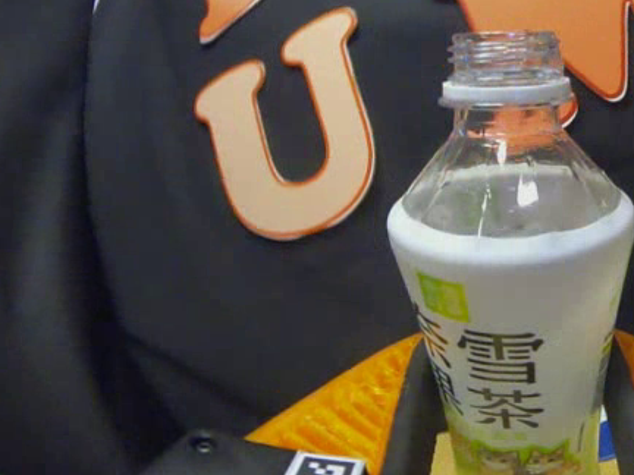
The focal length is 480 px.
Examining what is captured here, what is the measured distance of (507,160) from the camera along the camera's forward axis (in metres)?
0.086

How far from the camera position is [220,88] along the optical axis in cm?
65.2

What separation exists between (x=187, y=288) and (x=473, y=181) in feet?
2.139

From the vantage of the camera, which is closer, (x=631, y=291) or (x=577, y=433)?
(x=577, y=433)

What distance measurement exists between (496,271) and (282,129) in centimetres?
54.6

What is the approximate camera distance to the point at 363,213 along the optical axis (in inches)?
21.42

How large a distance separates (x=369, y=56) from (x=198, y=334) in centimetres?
51.3

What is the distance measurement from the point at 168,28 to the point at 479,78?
2.704ft

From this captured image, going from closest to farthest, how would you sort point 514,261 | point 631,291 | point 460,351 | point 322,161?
point 514,261 < point 460,351 < point 631,291 < point 322,161

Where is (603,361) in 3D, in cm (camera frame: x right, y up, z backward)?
(7.0, -4.2, -10.3)

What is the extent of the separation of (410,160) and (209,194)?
0.305 m

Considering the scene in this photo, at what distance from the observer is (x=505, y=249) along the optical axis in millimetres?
81

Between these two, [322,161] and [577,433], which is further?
[322,161]

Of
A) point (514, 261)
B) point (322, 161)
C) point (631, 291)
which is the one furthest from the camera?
point (322, 161)

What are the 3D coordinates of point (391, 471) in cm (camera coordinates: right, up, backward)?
(0.8, -5.4, -8.4)

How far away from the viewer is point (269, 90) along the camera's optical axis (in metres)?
0.610

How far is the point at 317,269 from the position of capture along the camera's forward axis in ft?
1.908

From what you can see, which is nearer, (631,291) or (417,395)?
(417,395)

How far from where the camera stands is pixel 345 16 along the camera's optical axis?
0.540 m

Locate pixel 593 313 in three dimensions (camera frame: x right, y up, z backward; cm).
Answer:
(5.7, -2.2, -8.8)

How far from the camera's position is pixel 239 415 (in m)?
0.694

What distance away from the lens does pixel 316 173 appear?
577mm

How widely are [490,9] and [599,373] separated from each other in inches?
19.13
